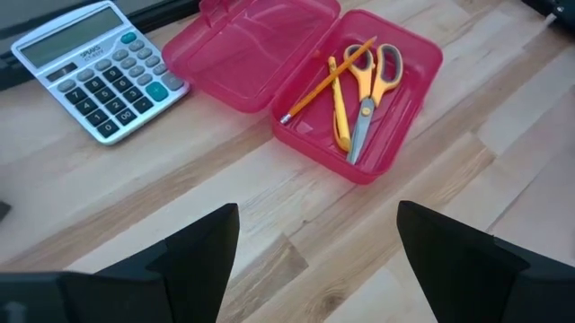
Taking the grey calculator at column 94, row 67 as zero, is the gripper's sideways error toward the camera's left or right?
Right
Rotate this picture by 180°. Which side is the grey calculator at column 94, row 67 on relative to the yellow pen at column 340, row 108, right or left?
Right
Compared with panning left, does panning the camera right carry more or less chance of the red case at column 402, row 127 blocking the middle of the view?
More
